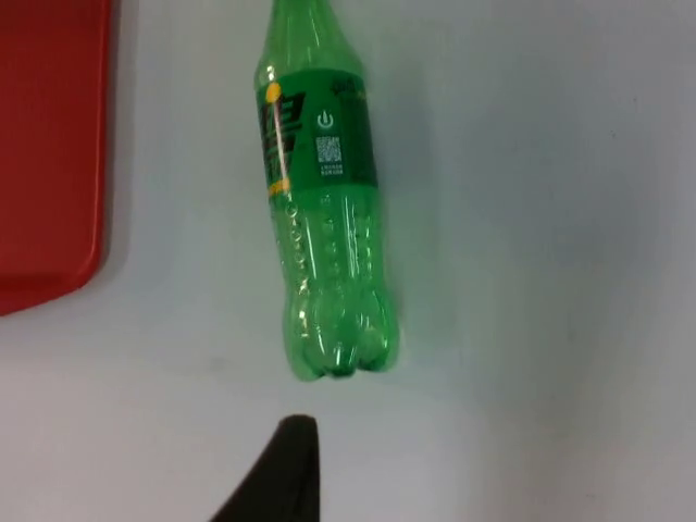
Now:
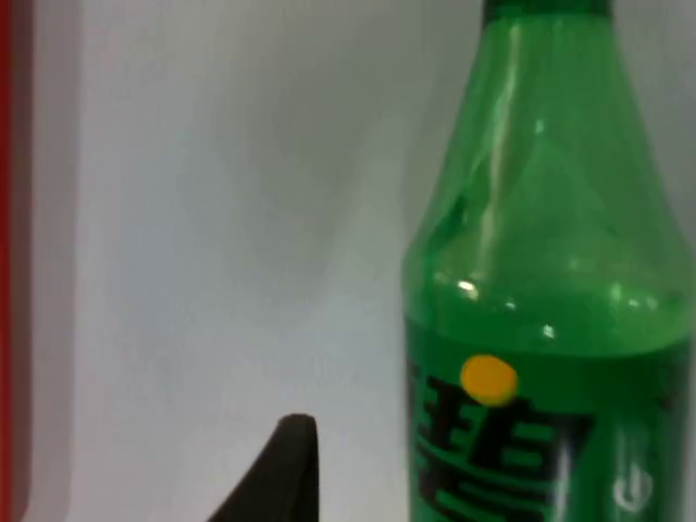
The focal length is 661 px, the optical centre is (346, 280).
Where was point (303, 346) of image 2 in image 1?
[234, 154]
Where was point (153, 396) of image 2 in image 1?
[170, 187]
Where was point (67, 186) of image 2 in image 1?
[134, 98]
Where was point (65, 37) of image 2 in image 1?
[134, 41]
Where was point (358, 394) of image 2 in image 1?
[260, 173]
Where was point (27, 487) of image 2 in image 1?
[113, 239]
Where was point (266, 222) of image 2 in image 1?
[214, 101]
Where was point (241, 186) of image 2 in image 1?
[203, 88]
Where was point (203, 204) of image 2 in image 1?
[188, 98]
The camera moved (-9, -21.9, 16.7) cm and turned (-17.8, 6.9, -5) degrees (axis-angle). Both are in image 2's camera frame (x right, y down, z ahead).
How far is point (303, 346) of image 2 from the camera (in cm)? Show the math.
Match in image 1: (234, 154)
Lens distortion: small
Without the rotation = (234, 154) rotated by (17.8, -6.9, 5) degrees = (153, -103)
Disparity in y = -103 − 346 = -449 px
Pixels from centre = -103 − 280 = -383 px
Depth = (focal length × move down − pixels from centre × move ahead) ÷ disparity = (661 × (-21.9) − (-383) × 16.7) ÷ (-449) = (-14475.9 − (-6396.1)) ÷ (-449) = -8079.8 ÷ (-449) = 18.0 cm
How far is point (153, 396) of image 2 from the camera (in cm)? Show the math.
Match in image 1: (170, 187)
Lens distortion: small
Without the rotation = (170, 187) rotated by (17.8, -6.9, 5) degrees = (77, -71)
Disparity in y = -71 − 396 = -467 px
Pixels from centre = -71 − 280 = -351 px
Depth = (focal length × move down − pixels from centre × move ahead) ÷ disparity = (661 × (-21.9) − (-351) × 16.7) ÷ (-467) = (-14475.9 − (-5861.7)) ÷ (-467) = -8614.2 ÷ (-467) = 18.4 cm
